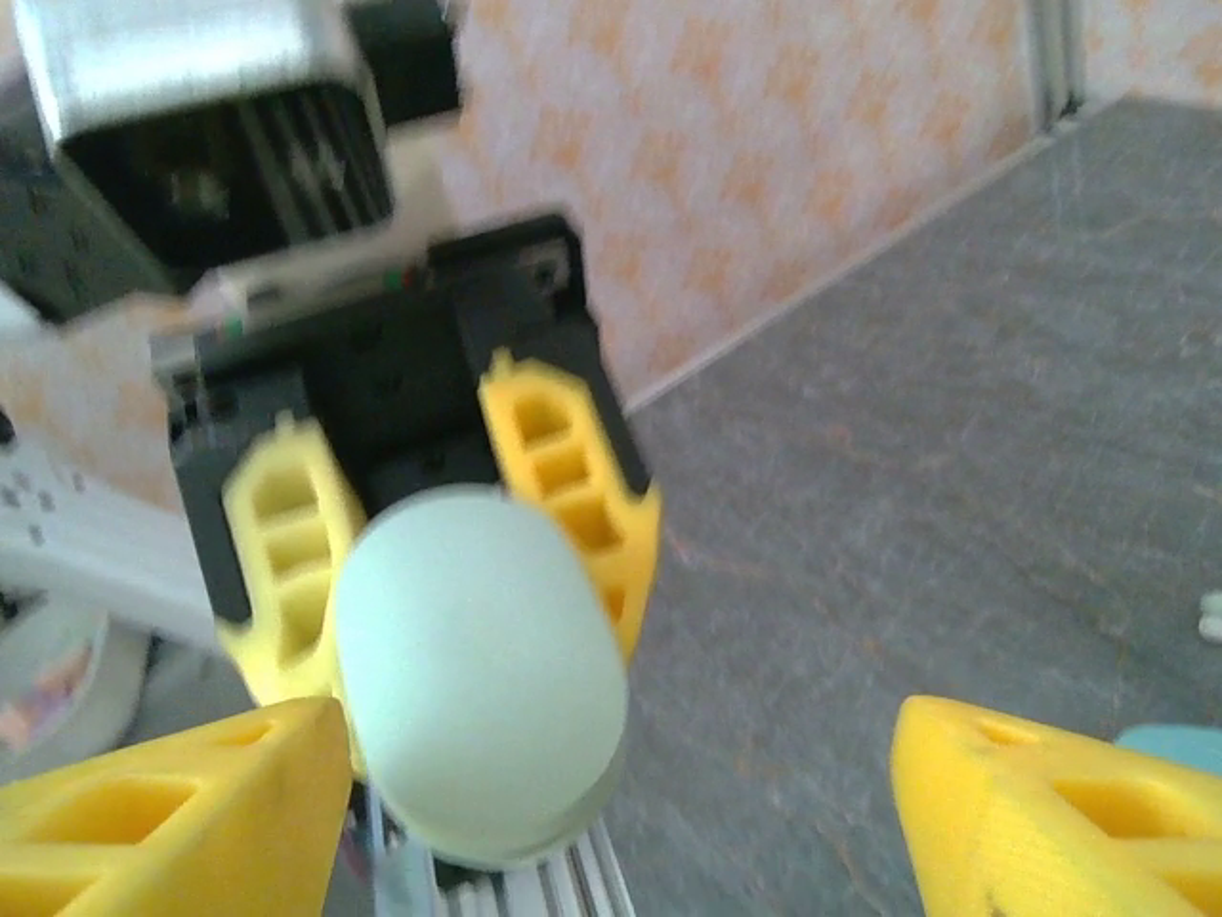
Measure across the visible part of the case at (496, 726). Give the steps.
True size ≈ 5.9 cm
Endpoints: (426, 491), (536, 857)
Size in pixels = √((536 − 426)² + (857 − 491)²) = 382 px
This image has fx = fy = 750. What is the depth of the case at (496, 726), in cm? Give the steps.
Distance = focal length × true size / size in pixels = 750 × 5.9 / 382 = 11.6 cm
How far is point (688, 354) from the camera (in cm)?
79.5
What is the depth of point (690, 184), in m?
0.70
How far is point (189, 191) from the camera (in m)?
0.11
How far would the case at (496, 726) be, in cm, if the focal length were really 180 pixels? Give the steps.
Distance = focal length × true size / size in pixels = 180 × 5.9 / 382 = 2.8 cm
